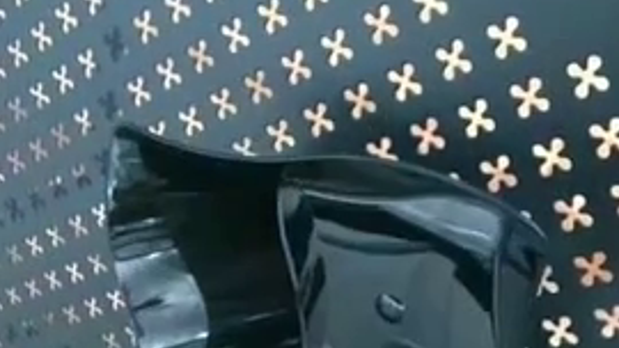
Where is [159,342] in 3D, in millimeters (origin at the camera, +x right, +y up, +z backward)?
(-29, -33, -149)

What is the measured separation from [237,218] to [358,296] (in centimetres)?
2.8

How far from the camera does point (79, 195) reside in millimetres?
210

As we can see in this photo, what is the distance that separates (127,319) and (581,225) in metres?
0.135

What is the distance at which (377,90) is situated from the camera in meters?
0.146

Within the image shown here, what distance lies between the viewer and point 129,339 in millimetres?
217

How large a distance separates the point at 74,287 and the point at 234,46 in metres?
0.099

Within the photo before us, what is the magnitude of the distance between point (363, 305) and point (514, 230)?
33mm

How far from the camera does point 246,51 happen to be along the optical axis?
16.2 cm

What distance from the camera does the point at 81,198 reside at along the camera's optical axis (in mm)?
210

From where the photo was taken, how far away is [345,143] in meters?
0.154

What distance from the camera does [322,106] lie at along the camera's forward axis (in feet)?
0.509

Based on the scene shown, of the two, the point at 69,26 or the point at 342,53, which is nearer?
the point at 342,53

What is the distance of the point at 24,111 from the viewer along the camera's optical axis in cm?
21.2

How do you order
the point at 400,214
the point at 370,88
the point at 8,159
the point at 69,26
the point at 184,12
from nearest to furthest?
1. the point at 400,214
2. the point at 370,88
3. the point at 184,12
4. the point at 69,26
5. the point at 8,159

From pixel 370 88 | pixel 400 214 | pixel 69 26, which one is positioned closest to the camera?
pixel 400 214

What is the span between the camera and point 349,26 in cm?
14.6

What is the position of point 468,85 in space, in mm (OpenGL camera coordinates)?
(29, 16, -135)

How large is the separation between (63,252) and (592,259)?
0.152m

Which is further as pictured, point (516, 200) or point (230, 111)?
point (230, 111)

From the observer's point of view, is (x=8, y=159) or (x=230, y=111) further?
(x=8, y=159)

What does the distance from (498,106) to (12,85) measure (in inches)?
5.30

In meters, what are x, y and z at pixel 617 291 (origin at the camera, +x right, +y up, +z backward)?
(0.056, -0.021, -0.128)
